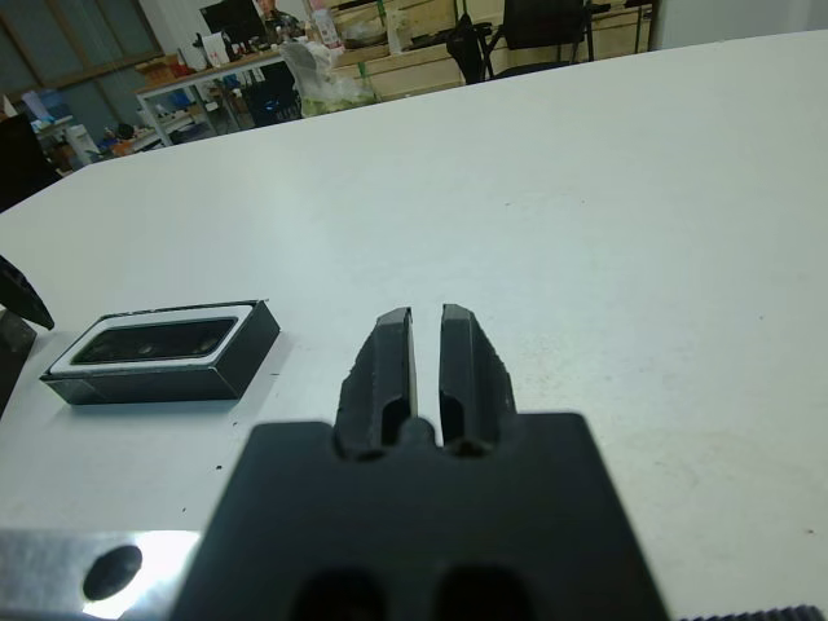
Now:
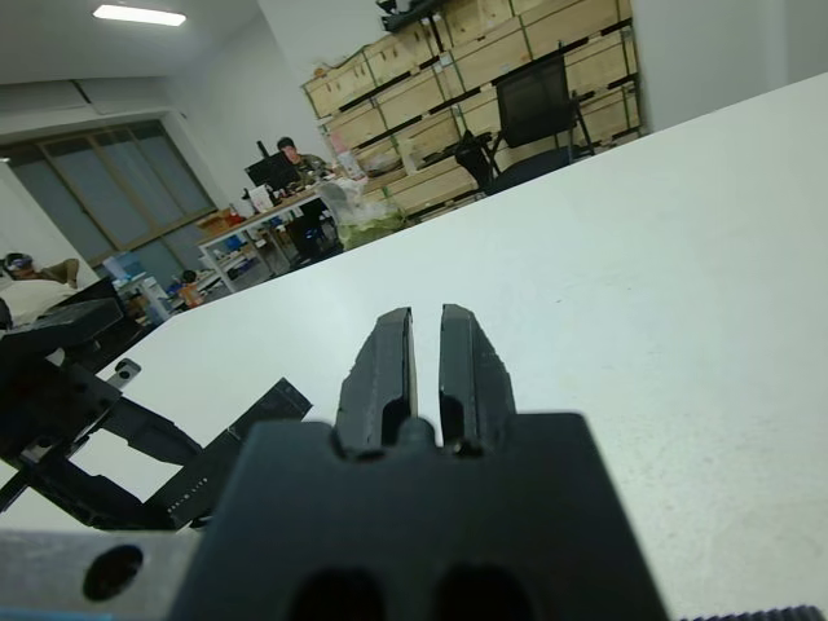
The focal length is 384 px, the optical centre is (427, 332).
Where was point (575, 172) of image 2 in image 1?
[565, 77]
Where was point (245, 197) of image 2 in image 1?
[196, 44]
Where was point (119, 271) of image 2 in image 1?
[41, 110]
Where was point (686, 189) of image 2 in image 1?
[672, 113]
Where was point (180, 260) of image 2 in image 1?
[115, 110]
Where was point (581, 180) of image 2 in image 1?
[570, 86]
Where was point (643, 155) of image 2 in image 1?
[640, 72]
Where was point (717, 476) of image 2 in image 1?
[615, 391]
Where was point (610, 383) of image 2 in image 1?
[538, 292]
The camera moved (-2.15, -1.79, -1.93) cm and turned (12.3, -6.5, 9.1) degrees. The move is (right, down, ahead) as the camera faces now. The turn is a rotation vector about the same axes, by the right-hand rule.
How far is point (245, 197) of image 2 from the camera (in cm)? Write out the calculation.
Match in image 1: (196, 44)
Lens distortion: small
With the camera's turn undone = (196, 44) rotated by (-12.3, 6.5, -9.1) degrees = (244, 197)
Shift in x = 244 - 245 = -1 px, too small to triangulate
Depth: about 310.8 cm
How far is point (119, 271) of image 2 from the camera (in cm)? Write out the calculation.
Match in image 1: (41, 110)
Lens distortion: too large to triangulate
Depth: about 287.1 cm
